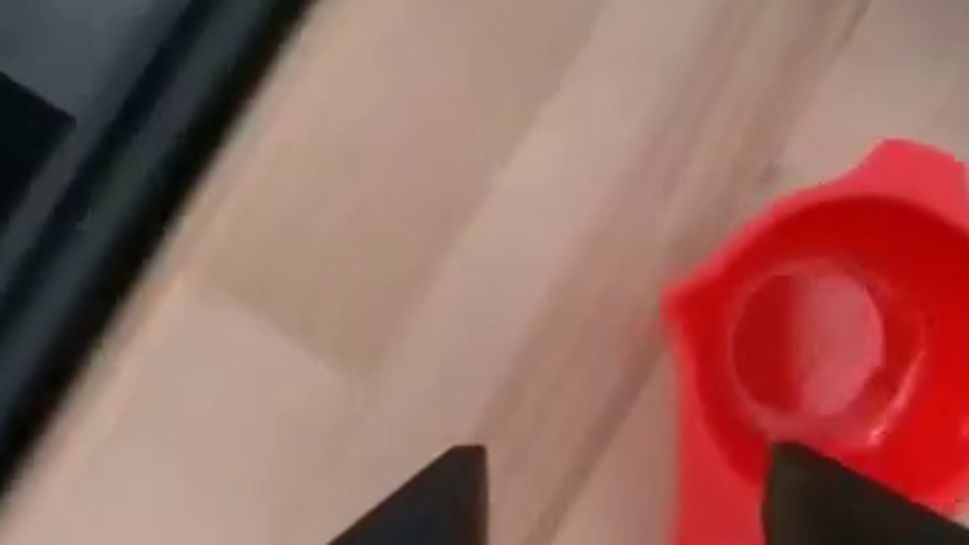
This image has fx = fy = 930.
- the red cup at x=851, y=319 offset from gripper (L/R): 5 centimetres right
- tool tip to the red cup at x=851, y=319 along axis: 6 centimetres
